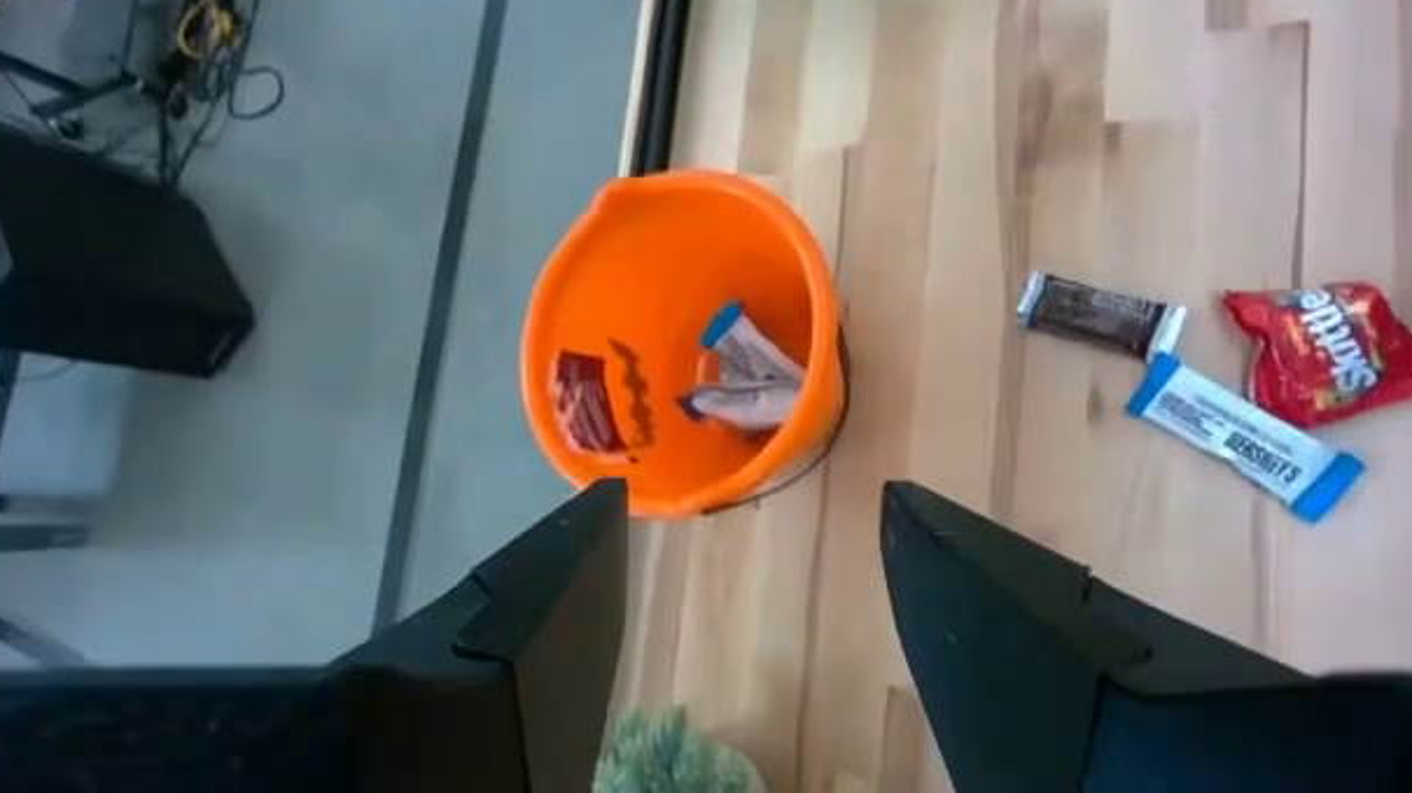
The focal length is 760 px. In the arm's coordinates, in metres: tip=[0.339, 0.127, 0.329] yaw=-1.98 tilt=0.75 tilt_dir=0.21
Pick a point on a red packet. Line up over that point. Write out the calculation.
Red packet: pixel (1343, 360)
Going straight down, the gripper lands at: (1014, 550)
Error right in the image ≈ 0.144 m
Error up in the image ≈ 0.078 m
Image right, in the arm's axes = (cos(yaw), sin(yaw)) = (cos(-1.98), sin(-1.98)) = (-0.398, -0.917)
Image up, in the arm's axes = (-sin(yaw), cos(yaw)) = (0.917, -0.398)
Move = error right × image right + error up × image up = 0.144 × (-0.398, -0.917) + 0.078 × (0.917, -0.398) = (0.014, -0.163) m
New position = tip + move = (0.339, 0.127) + (0.014, -0.163) = (0.353, -0.036) m
Distance to move = √(0.014² + (-0.163)²) = 0.164 m
Already lined up (within 0.02 m)? 0.164 ≥ 0.02, so no
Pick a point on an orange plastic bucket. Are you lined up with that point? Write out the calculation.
Orange plastic bucket: pixel (689, 243)
Going straight down, the gripper lands at: (1014, 550)
Error right in the image ≈ -0.140 m
Error up in the image ≈ 0.165 m
Image right, in the arm's axes = (cos(yaw), sin(yaw)) = (cos(-1.98), sin(-1.98)) = (-0.398, -0.917)
Image up, in the arm's axes = (-sin(yaw), cos(yaw)) = (0.917, -0.398)
Move = error right × image right + error up × image up = -0.140 × (-0.398, -0.917) + 0.165 × (0.917, -0.398) = (0.207, 0.063) m
New position = tip + move = (0.339, 0.127) + (0.207, 0.063) = (0.546, 0.190) m
Distance to move = √(0.207² + 0.063²) = 0.216 m
Lined up (within 0.02 m)? 0.216 ≥ 0.02, so no
